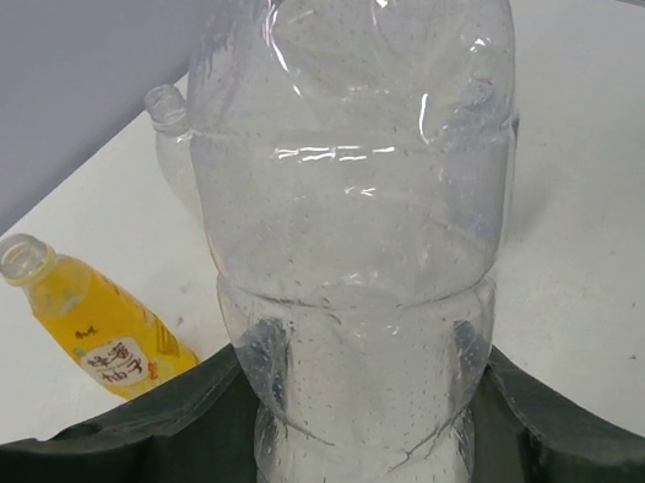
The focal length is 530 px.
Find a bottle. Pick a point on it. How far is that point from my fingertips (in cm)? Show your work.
Where the fingertips would meet: at (368, 332), depth ≈ 14.9 cm
Bottle: at (113, 337), depth ≈ 37.0 cm
Forward = object depth - fingertip depth = 37.0 - 14.9 = 22.1 cm
Right of the fingertips ≈ -18.7 cm
Down from the fingertips ≈ 2.9 cm
Total distance = √(forward² + right² + down²) = √(22.1² + (-18.7)² + 2.9²) = 29.1 cm
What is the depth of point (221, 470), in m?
0.088
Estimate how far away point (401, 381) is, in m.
0.108
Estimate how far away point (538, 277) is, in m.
0.500
